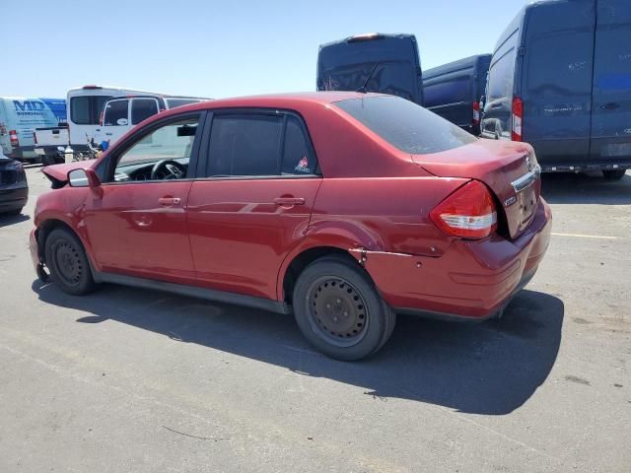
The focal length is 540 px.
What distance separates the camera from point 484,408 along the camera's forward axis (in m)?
2.93

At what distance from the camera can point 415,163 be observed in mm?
3160

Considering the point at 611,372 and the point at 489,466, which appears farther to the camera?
the point at 611,372

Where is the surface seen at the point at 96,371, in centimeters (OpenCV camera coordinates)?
(-146, 90, 362)

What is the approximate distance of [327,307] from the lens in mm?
3547

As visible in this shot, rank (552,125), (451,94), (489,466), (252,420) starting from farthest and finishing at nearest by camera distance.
(451,94) > (552,125) > (252,420) > (489,466)

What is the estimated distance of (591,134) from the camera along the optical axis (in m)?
8.09

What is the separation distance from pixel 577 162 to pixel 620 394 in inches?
242

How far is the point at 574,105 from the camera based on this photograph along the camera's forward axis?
8.07m

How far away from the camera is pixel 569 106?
8086 millimetres

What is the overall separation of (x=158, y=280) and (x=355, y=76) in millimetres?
6617

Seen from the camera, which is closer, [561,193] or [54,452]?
[54,452]

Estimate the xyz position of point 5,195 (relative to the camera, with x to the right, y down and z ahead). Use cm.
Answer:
(-511, -67, 896)

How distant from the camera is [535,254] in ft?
11.7

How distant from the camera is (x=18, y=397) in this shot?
3340mm

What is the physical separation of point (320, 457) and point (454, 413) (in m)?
0.78

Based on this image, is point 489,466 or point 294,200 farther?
point 294,200

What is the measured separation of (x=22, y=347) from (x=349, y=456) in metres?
2.77

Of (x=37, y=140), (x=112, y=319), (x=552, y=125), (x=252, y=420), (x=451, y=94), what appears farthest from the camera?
(x=37, y=140)

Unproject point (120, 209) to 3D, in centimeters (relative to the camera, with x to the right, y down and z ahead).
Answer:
(-159, -22, 444)

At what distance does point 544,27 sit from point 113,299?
6.98 m

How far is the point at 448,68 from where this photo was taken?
16578 mm

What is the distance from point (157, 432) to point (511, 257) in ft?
7.15
